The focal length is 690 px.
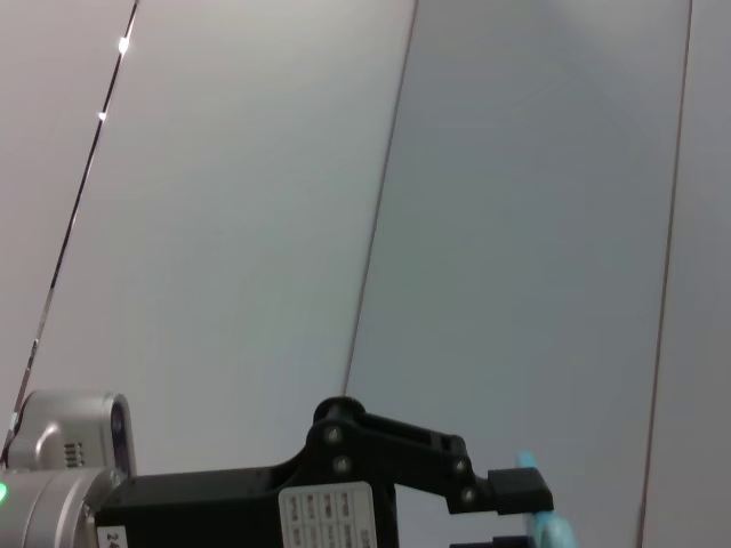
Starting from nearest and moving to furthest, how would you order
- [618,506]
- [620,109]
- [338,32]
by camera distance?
[618,506] → [620,109] → [338,32]

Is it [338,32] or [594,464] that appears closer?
[594,464]

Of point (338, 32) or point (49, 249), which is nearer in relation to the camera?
point (49, 249)

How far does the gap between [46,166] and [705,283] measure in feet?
2.106

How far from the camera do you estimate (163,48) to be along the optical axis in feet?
2.666

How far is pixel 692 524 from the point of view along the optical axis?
510mm

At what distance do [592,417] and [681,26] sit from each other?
1.195 feet

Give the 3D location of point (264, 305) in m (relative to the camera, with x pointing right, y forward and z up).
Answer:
(-0.133, 0.841, -0.036)

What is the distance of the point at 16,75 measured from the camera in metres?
0.723

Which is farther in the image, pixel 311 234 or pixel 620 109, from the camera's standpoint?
pixel 311 234

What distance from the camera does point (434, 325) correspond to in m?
0.786

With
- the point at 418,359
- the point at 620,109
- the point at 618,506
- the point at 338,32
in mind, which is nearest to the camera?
the point at 618,506

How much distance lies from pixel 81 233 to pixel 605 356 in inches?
21.51

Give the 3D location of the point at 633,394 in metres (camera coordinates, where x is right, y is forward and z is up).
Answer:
(0.215, 0.578, -0.099)

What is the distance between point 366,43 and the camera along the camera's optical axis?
3.124 feet

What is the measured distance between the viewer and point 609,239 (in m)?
0.638

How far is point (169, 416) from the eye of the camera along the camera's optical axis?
0.771m

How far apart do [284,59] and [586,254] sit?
18.39 inches

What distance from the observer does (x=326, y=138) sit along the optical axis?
90.7 cm

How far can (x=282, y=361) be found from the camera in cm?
84.6

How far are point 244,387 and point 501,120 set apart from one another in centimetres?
43.1

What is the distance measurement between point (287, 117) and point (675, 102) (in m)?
0.461

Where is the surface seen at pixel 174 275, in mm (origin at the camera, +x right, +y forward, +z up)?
(-227, 791, 0)
